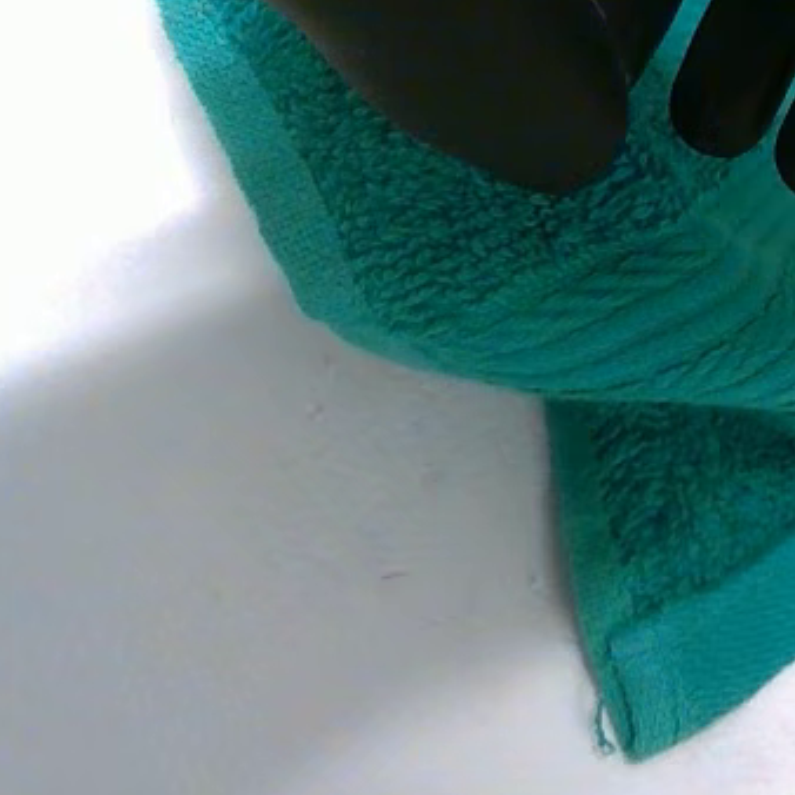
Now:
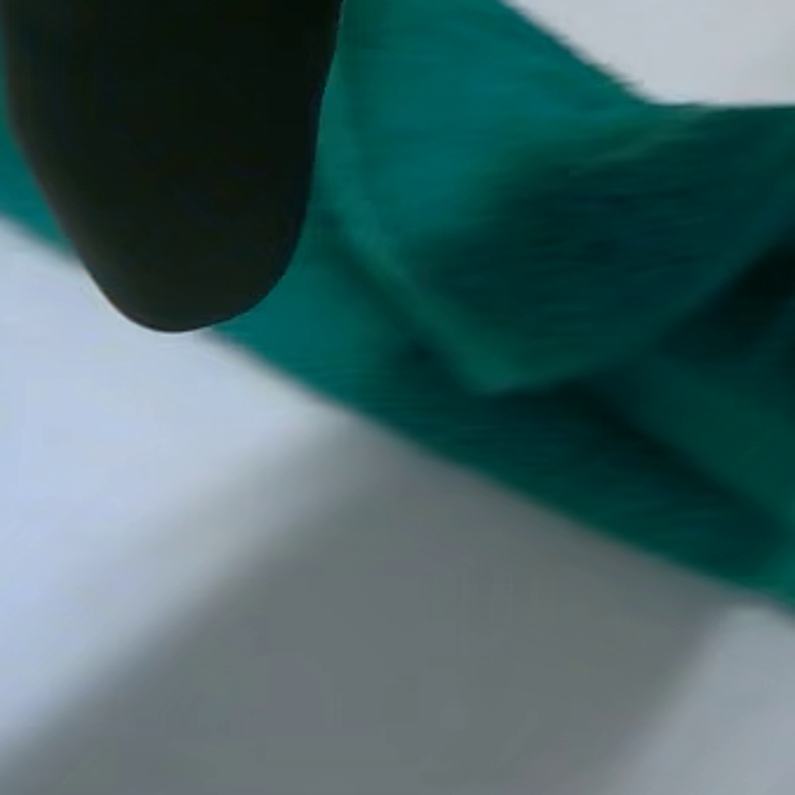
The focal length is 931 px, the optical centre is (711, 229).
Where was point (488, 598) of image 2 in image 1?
[443, 382]
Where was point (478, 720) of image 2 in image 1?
[401, 516]
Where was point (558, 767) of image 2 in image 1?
[491, 598]
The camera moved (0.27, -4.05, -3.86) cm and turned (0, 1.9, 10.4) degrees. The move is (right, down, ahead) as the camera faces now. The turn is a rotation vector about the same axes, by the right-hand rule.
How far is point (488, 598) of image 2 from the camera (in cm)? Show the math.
Same point in image 1: (443, 382)
Lens distortion: small
Without the rotation = (443, 382) rotated by (0, -1.9, -10.4) degrees = (442, 433)
Parallax in y = 433 - 598 = -165 px
Pixels from centre = 433 - 229 = 204 px
Depth = (focal length * move down - pixels from centre * move ahead) / parallax = (931 * (-4.05) - 204 * (-3.86)) / (-165) = (-3770.55 - (-787.44)) / (-165) = -2983.11 / (-165) = 18.1 cm
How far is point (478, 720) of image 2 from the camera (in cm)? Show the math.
Same point in image 1: (401, 516)
Lens distortion: small
Without the rotation = (401, 516) rotated by (0, -1.9, -10.4) degrees = (424, 574)
Parallax in y = 574 - 720 = -146 px
Pixels from centre = 574 - 229 = 345 px
Depth = (focal length * move down - pixels from centre * move ahead) / parallax = (931 * (-4.05) - 345 * (-3.86)) / (-146) = (-3770.55 - (-1331.7)) / (-146) = -2438.85 / (-146) = 16.7 cm
